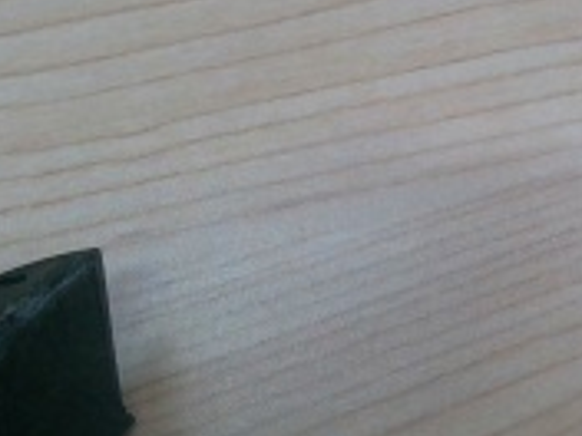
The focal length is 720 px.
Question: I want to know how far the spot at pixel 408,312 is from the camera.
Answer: Close to 10cm.

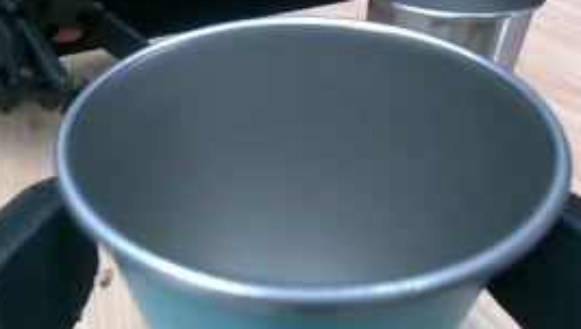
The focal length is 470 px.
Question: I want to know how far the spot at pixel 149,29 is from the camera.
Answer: Close to 112cm.

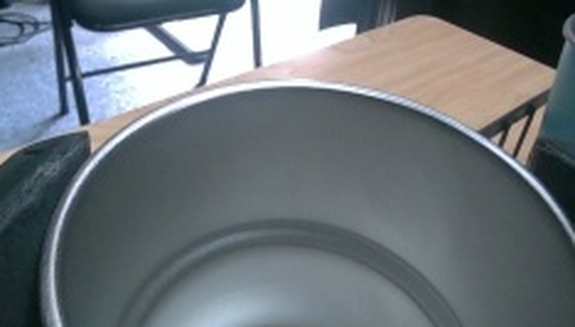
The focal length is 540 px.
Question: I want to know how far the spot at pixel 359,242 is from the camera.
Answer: Close to 10cm.

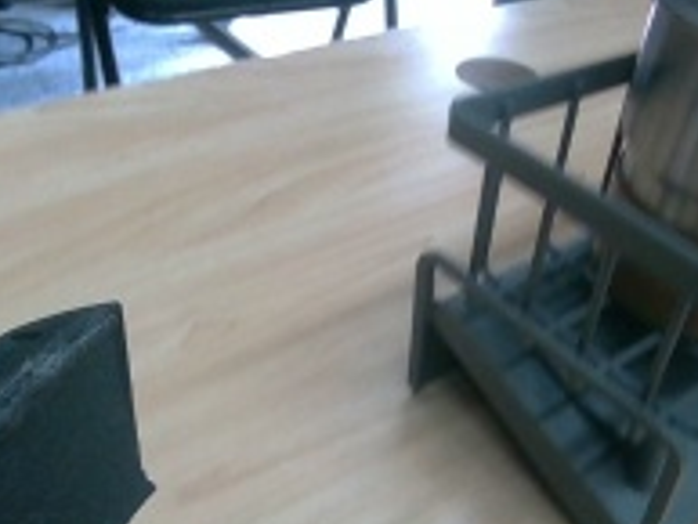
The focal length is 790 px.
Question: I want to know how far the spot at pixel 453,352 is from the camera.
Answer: Close to 26cm.

